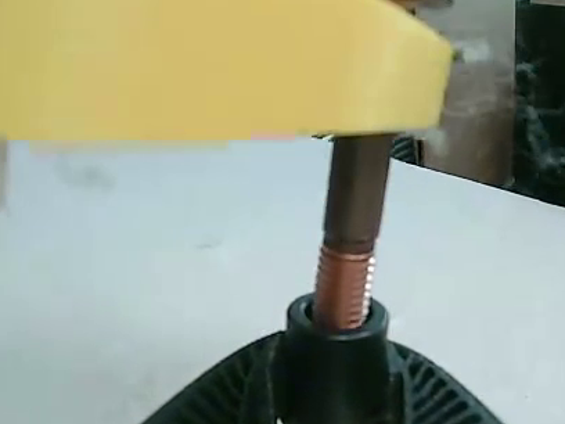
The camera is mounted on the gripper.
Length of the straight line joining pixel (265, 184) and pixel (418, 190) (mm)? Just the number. 130
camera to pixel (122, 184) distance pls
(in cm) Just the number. 54.7
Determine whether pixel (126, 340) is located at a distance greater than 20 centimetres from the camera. yes
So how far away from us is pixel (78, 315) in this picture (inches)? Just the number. 15.4
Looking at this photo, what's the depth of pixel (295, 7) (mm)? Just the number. 75
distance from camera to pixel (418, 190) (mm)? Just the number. 498
